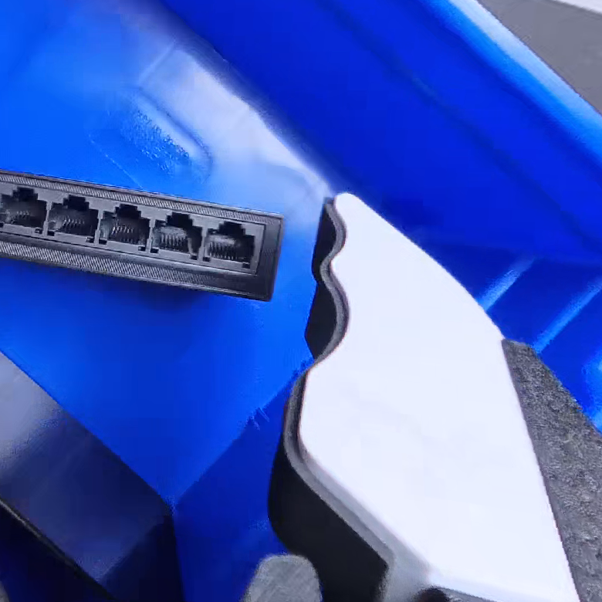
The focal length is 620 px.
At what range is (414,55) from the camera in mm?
138

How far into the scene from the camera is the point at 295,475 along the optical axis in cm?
7.6

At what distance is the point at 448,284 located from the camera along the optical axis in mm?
108

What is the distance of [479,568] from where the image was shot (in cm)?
7.1

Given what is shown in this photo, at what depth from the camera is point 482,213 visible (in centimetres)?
18.3

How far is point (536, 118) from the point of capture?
0.434 feet
